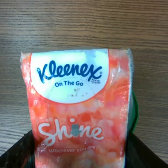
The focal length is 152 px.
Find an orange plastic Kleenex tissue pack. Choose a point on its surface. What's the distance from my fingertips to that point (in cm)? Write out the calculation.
Where the fingertips would meet: pixel (78, 138), depth ≈ 9.5 cm
Orange plastic Kleenex tissue pack: pixel (79, 107), depth ≈ 7.1 cm
Forward = object depth - fingertip depth = 7.1 - 9.5 = -2.4 cm
Right of the fingertips ≈ 0.1 cm
Down from the fingertips ≈ -2.3 cm
Straight-line distance = √(forward² + right² + down²) = √((-2.4)² + 0.1² + (-2.3)²) = 3.3 cm
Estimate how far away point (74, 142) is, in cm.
7.4
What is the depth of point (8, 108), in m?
0.20
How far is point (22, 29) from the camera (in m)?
0.18
